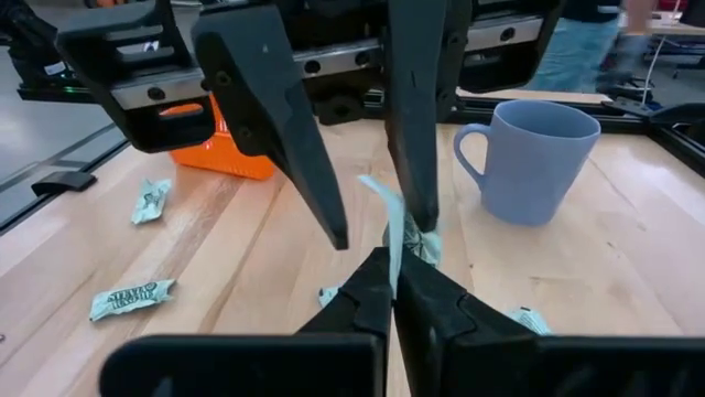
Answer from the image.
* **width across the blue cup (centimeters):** 10
